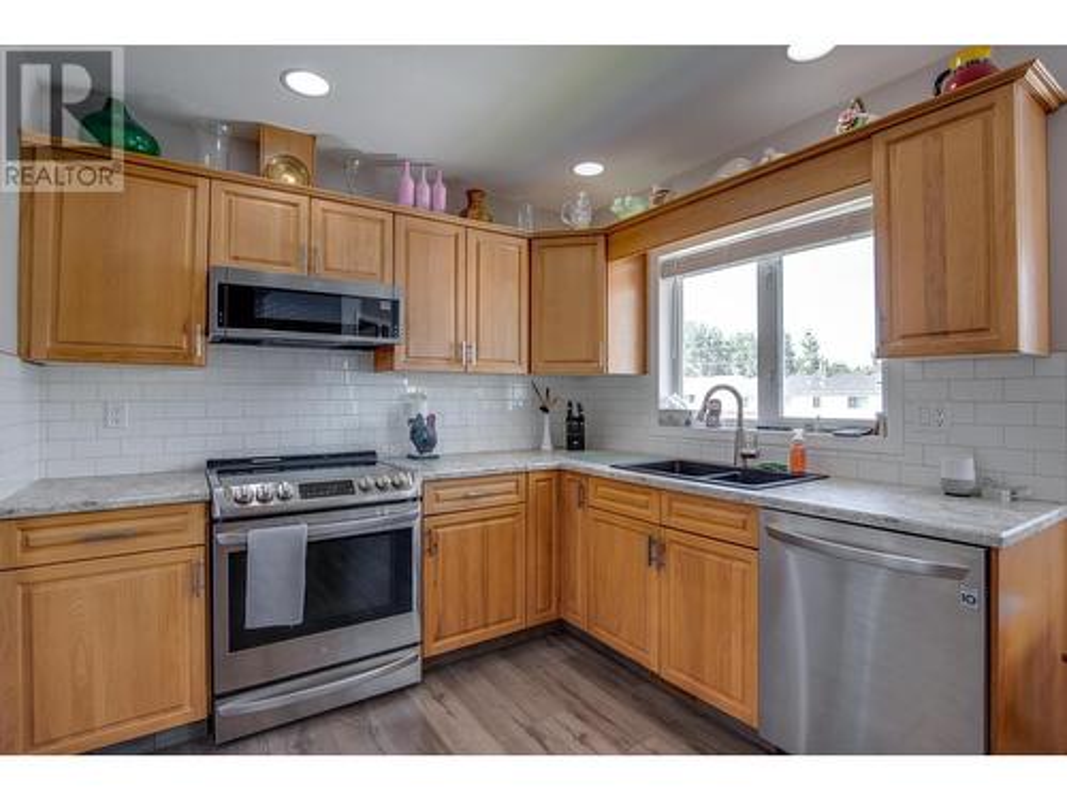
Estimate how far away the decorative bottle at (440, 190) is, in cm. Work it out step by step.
Edges: (439, 169), (439, 212)
Physical size ≈ 22.9 cm
Size in pixels = 212 − 169 = 43 px
Focal length ≈ 540 px
Depth = focal length × physical size / size in pixels = 540 × 22.9 / 43 = 287.6 cm
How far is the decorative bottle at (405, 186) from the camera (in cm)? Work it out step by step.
Edges: (407, 160), (405, 206)
Physical size ≈ 24.0 cm
Size in pixels = √((407 − 405)² + (206 − 160)²) = 46 px
Depth = focal length × physical size / size in pixels = 540 × 24.0 / 46 = 281.7 cm
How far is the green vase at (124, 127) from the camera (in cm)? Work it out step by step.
Edges: (105, 98), (160, 155)
Physical size ≈ 31.3 cm
Size in pixels = √((160 − 105)² + (155 − 98)²) = 79 px
Depth = focal length × physical size / size in pixels = 540 × 31.3 / 79 = 213.9 cm
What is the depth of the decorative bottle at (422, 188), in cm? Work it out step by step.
Edges: (422, 166), (422, 208)
Physical size ≈ 22.4 cm
Size in pixels = 208 − 166 = 42 px
Depth = focal length × physical size / size in pixels = 540 × 22.4 / 42 = 288.0 cm
